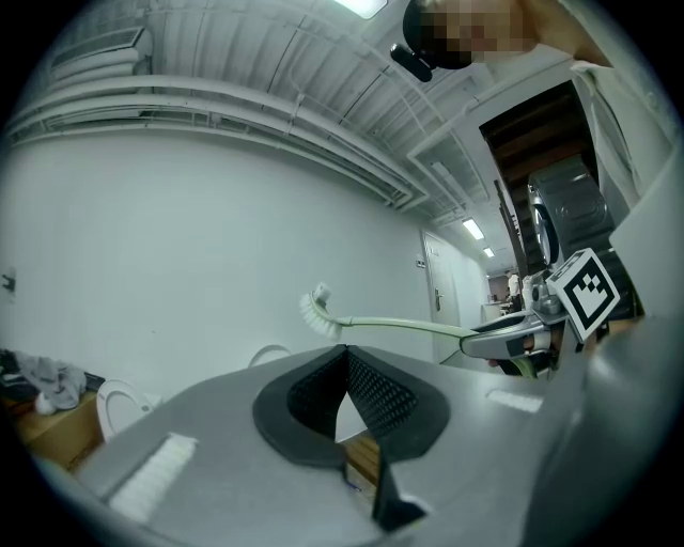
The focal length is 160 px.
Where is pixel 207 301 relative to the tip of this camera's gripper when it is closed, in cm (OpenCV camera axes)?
(-78.0, 12.3, 64.1)

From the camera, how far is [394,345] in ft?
5.00

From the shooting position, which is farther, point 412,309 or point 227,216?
point 412,309

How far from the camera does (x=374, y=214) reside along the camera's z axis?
1818mm

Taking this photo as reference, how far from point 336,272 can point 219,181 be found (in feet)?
3.75

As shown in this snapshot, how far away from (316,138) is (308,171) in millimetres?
350

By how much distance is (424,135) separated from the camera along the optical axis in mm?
1181

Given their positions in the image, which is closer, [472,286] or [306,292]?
[306,292]

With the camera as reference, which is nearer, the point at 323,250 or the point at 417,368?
the point at 417,368

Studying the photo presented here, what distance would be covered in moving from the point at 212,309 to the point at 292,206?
3.054ft

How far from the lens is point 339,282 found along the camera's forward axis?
1304 millimetres

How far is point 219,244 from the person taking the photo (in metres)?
0.85

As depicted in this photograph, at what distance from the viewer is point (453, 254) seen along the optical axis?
3.22m

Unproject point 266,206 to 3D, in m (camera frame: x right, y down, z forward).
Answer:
(-0.573, -0.480, 1.089)

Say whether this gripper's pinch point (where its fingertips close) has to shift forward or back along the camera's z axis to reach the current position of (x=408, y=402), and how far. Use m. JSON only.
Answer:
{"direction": "back", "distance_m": 0.060}

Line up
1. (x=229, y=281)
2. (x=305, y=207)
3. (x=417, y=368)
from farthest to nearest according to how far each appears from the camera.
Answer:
(x=305, y=207) → (x=229, y=281) → (x=417, y=368)

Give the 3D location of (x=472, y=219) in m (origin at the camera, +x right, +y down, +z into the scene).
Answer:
(2.384, -0.951, 2.439)

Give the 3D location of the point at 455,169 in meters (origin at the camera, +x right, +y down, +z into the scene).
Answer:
(1.485, -1.350, 1.674)

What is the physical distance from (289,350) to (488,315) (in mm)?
5347

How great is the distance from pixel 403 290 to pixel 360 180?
1315 mm

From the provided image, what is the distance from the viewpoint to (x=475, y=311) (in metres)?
3.51

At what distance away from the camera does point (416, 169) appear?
1.68 m

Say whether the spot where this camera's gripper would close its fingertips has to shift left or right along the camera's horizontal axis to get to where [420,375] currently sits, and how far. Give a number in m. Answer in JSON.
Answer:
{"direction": "right", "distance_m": 0.027}

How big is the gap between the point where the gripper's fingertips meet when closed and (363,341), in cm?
134.1

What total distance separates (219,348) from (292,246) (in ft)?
2.67

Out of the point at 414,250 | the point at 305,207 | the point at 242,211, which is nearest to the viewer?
the point at 242,211

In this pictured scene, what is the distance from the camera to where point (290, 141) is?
3.787 ft
